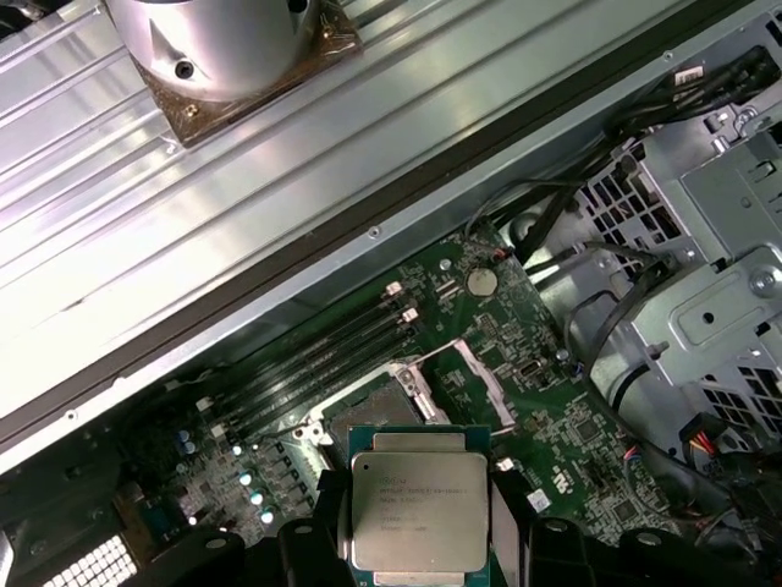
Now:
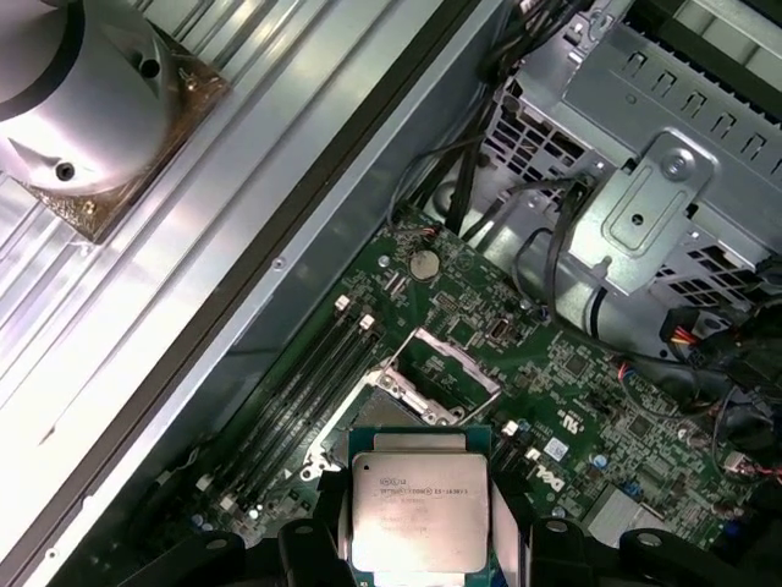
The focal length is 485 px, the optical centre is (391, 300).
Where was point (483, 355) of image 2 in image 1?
[505, 387]
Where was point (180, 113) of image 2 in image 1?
[307, 55]
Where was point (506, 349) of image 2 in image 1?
[528, 390]
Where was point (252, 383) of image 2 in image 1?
[281, 330]
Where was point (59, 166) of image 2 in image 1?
[180, 63]
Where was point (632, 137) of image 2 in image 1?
[732, 239]
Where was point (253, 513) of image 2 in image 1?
[237, 449]
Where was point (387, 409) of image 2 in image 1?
[397, 403]
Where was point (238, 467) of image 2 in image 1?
[239, 402]
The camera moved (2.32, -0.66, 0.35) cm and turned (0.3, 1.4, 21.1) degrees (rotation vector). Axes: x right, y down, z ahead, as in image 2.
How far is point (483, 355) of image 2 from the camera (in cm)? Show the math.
In image 1: (505, 387)
Lens distortion: small
Corrected for the turn = (505, 387) rotated by (-0.3, -1.4, -21.1) degrees = (517, 345)
Parallax in x = 517 − 483 = 34 px
Pixels from centre = 517 − 391 = 126 px
Depth = (focal length × move right − pixels from centre × move ahead) / parallax = (485 × 2.32 − 126 × 0.35) / 34 = (1125.2 − 44.1) / 34 = 1081.1 / 34 = 31.8 cm
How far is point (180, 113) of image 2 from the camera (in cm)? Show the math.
In image 1: (307, 55)
Lens distortion: small
Corrected for the turn = (307, 55) rotated by (-0.3, -1.4, -21.1) degrees = (213, 105)
Parallax in x = 213 − 180 = 33 px
Pixels from centre = 213 − 391 = -178 px
Depth = (focal length × move right − pixels from centre × move ahead) / parallax = (485 × 2.32 − (-178) × 0.35) / 33 = (1125.2 − (-62.3)) / 33 = 1187.5 / 33 = 36.0 cm
